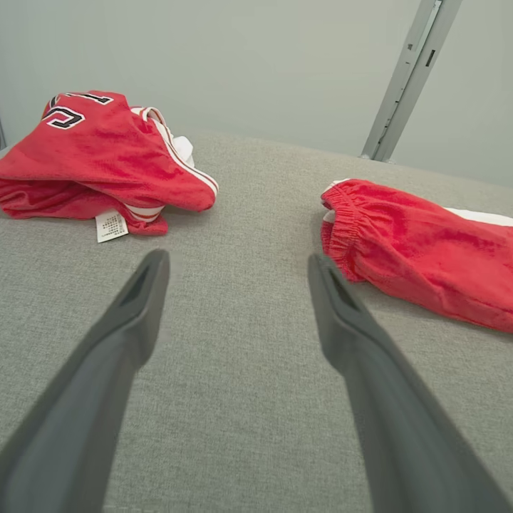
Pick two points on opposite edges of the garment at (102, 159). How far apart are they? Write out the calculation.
Physical span ~ 16.4 cm
Endpoints: (11, 148), (205, 173)
Span in the image = sqrt((205 - 11)**2 + (173 - 148)**2) = 196 px
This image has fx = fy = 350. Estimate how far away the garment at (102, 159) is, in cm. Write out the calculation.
Depth = focal length * physical span / span in the image = 350 * 16.4 / 196 = 29.3 cm
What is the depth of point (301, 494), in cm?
19.2
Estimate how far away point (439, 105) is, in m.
0.821
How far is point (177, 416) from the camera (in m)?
0.205
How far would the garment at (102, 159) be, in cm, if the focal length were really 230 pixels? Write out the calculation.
Depth = focal length * physical span / span in the image = 230 * 16.4 / 196 = 19.2 cm
